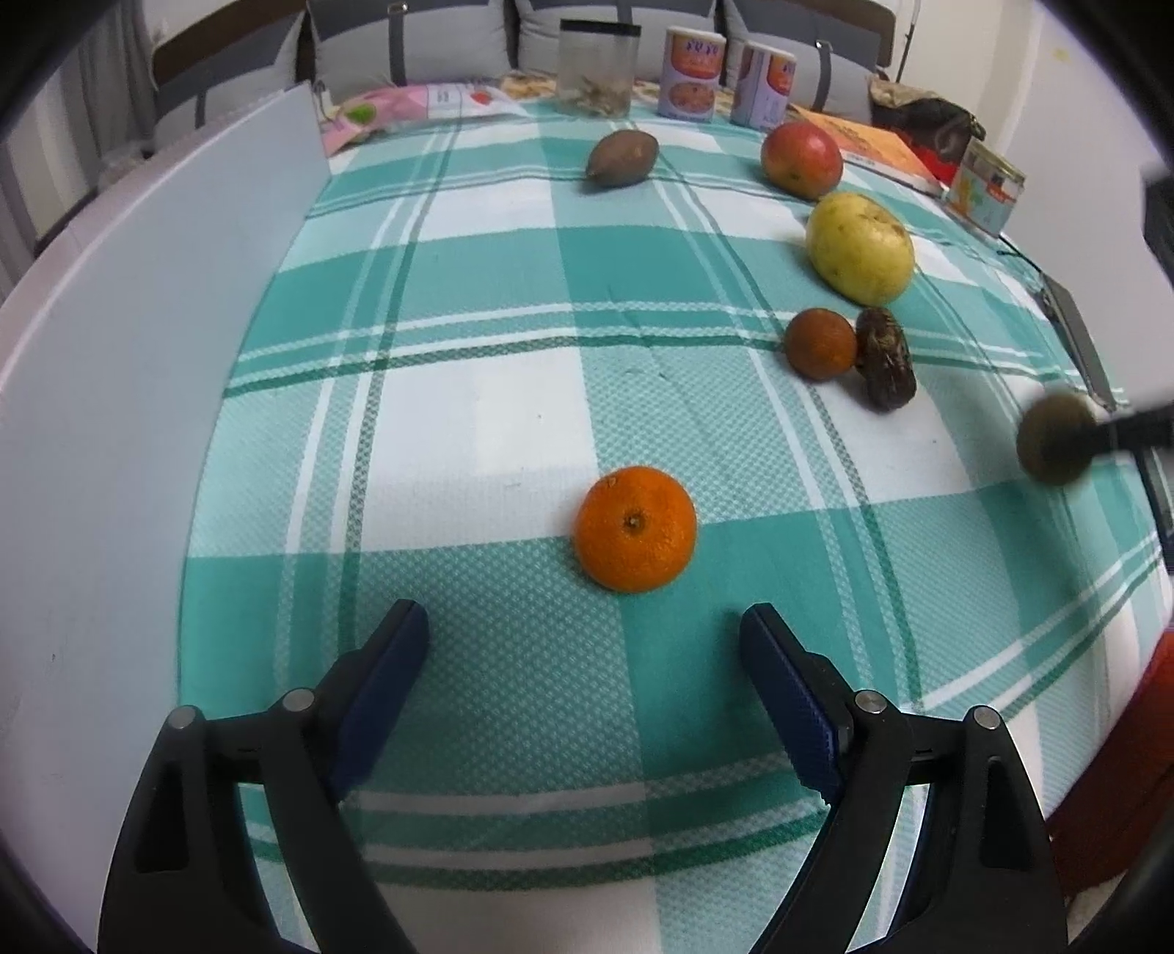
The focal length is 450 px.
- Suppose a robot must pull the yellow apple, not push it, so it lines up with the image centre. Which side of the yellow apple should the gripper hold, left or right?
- left
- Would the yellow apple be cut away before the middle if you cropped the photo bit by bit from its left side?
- no
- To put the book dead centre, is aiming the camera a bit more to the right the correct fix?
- yes
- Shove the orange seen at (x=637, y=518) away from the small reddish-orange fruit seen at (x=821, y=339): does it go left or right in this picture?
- left
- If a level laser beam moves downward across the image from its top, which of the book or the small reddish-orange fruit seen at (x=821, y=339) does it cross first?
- the book
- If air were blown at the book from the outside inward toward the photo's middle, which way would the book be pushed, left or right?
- left
